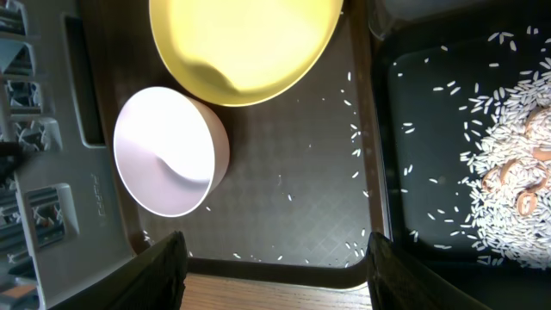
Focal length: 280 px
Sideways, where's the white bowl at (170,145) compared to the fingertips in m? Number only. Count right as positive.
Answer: -0.113
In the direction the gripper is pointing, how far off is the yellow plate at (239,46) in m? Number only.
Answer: 0.202
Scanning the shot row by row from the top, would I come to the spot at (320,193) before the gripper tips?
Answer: yes
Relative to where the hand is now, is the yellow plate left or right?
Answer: left
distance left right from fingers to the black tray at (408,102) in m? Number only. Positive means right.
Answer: 0.102
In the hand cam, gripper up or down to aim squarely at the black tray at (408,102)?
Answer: up
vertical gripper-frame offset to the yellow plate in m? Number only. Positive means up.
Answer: 0.054
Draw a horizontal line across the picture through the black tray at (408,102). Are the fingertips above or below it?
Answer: below
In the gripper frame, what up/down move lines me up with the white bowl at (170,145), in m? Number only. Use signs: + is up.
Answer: -0.048
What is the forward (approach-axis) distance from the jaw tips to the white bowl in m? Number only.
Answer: 0.209
